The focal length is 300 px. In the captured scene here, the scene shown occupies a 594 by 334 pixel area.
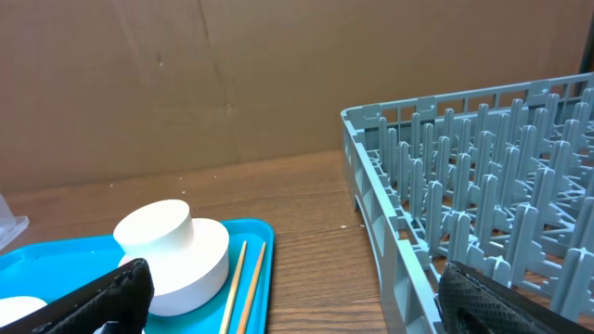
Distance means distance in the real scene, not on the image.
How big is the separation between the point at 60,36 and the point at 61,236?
0.354 metres

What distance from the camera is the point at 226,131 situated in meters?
0.615

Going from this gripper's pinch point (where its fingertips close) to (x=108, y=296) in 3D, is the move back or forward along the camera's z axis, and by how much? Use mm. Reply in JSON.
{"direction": "back", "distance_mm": 21}

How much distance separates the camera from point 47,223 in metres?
0.540

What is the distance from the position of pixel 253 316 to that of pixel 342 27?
0.473 m

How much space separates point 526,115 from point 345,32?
320 millimetres

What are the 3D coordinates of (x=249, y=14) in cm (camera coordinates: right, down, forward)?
(-7.8, -26.3, 51.9)

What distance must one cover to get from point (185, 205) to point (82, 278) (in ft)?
0.630

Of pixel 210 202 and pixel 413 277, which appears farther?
pixel 210 202

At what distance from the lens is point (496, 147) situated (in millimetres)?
426

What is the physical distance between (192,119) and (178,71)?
0.306 ft

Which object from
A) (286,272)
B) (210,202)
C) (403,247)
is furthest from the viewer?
(210,202)

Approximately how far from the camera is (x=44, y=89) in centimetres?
58.2

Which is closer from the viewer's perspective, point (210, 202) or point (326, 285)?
point (326, 285)

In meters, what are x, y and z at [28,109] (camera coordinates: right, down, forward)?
(-0.536, -0.114, 0.600)

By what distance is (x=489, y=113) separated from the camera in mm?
464

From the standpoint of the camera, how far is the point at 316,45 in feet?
1.777

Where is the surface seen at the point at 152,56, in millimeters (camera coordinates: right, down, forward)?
(-261, -202, 551)

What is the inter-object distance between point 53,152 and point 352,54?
2.152 feet

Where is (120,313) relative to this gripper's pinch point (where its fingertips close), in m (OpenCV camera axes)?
(-0.046, 0.004, -0.016)

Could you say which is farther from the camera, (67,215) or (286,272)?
(67,215)

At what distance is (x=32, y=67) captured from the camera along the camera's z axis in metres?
0.563

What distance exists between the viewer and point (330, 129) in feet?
2.006

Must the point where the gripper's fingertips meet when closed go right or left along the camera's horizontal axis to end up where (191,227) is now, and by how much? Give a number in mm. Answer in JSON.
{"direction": "left", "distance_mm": 110}

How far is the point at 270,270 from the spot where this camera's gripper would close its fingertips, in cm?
25.1

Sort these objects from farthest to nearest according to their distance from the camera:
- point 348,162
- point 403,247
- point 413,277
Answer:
point 348,162 > point 403,247 > point 413,277

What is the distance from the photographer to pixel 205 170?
641 mm
